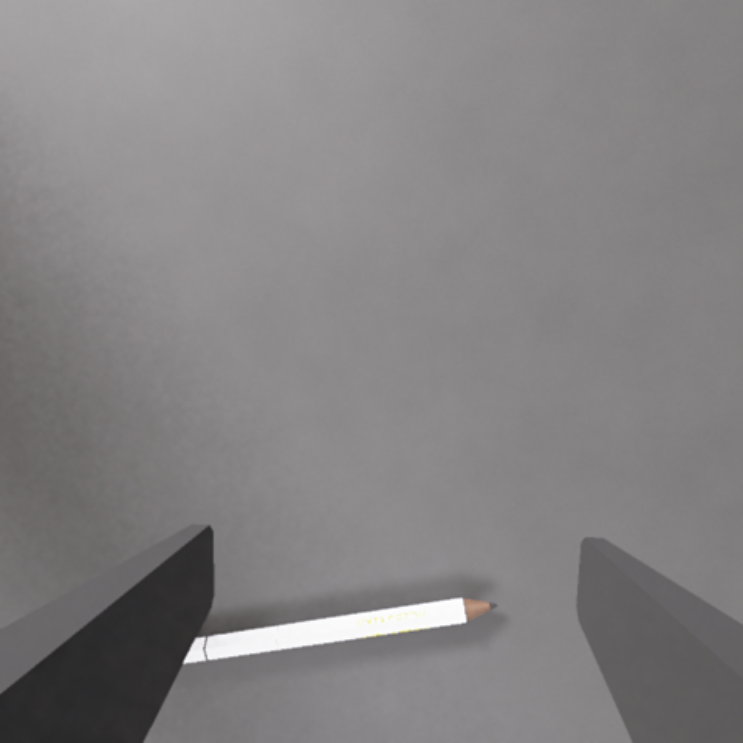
Are the gripper and the surface at [469, 254] aligned to within 5 cm?
No.
how far to the pencil from the fingertips
Answer in centimeters. Tell me briefly.
Around 13.7 cm, I'd say.
Side of the surface at [701, 225] with respect to the end effector: left or right? Tell me briefly.
Right, that's it.
What's the move from fingertips to the surface at [559, 695], per gripper axis in centimeters? Tell me briefly.
6.7 cm right, 11.5 cm down and 11.2 cm forward, gripper frame.
How far must the jaws travel forward to reach the level of the surface at [701, 225] in centimeters? Tell me briefly.
Approx. 10.7 cm.
From the camera's perspective on the wrist, up or down to point at the surface at [701, 225]? Tell me briefly.
The gripper should go up.
